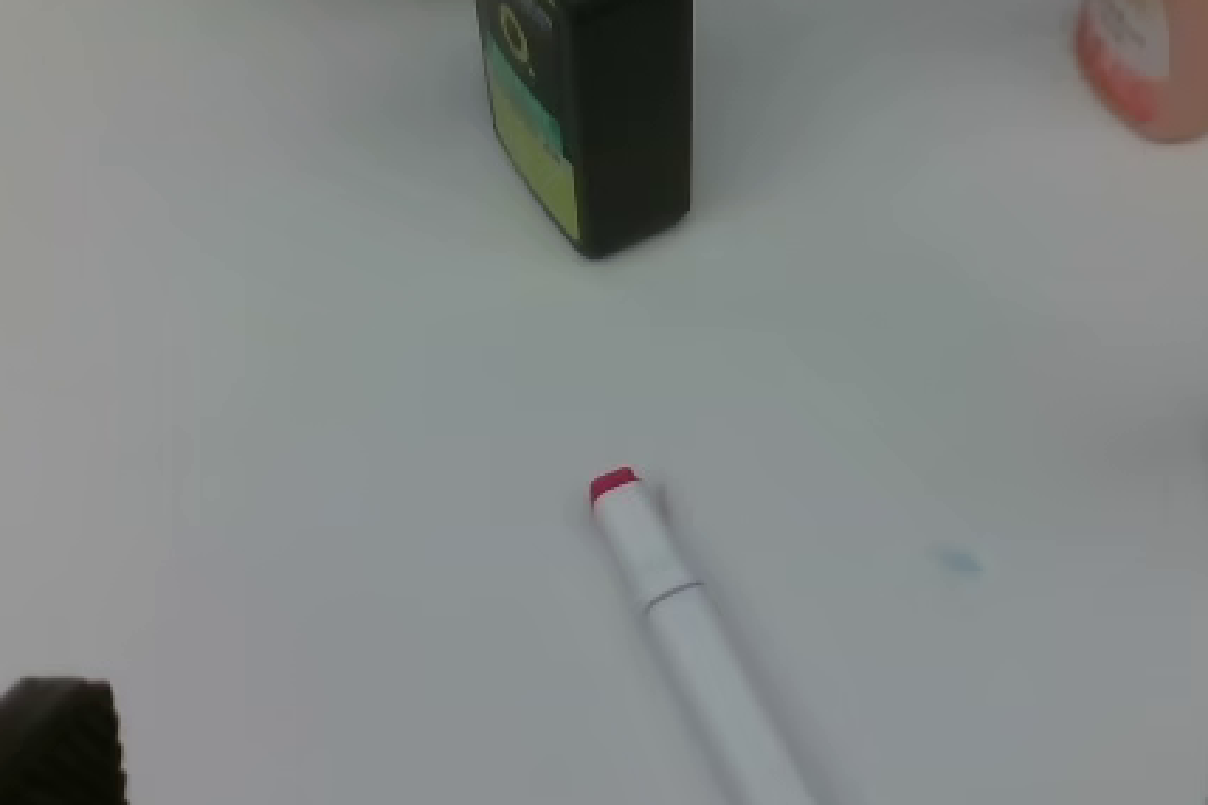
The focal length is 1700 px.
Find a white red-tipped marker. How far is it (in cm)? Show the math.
Pixel: (733, 727)
Edges: (709, 751), (774, 718)
Size in the image = sqrt((774 - 709)^2 + (751 - 718)^2) = 73 px
Physical size ≈ 1.7 cm
Depth = focal length * physical size / size in the image = 1700 * 1.7 / 73 = 39.6 cm
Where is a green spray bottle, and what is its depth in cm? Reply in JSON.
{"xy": [584, 80], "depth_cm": 41.3}
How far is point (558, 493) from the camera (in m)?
0.436
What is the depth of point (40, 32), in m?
0.537
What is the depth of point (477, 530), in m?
0.430
